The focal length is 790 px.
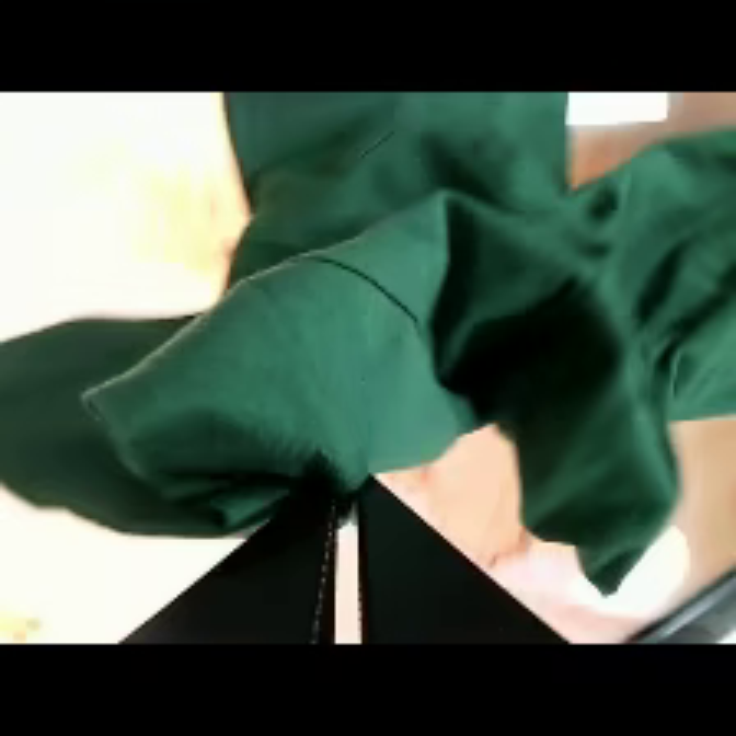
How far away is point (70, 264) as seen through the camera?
0.852ft

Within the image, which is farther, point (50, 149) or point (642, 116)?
point (642, 116)

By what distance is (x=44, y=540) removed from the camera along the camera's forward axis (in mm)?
280

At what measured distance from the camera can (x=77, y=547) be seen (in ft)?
0.938

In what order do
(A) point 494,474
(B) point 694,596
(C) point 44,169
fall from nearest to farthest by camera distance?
(C) point 44,169 < (A) point 494,474 < (B) point 694,596

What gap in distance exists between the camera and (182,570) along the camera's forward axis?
0.311 m

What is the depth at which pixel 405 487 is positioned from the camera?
0.378 meters

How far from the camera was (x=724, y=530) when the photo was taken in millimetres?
579

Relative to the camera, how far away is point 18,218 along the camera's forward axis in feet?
0.816

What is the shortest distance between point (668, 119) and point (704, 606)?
13.85 inches

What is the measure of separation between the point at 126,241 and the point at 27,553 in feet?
0.378

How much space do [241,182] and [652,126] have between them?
249mm

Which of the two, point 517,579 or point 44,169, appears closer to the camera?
point 44,169

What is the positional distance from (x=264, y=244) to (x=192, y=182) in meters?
0.033

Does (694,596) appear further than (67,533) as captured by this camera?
Yes

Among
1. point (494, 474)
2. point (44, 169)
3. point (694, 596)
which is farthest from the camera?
point (694, 596)

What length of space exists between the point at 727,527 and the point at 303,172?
1.488 ft

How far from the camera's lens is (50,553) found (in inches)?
11.11

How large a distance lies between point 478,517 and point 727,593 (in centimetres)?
30.4

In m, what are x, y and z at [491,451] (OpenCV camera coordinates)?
(0.076, 0.037, 0.406)

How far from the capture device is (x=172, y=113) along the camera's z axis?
0.271m

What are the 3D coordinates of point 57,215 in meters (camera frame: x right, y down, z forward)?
(-0.092, -0.053, 0.255)

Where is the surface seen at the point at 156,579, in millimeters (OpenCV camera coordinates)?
(-73, 77, 306)
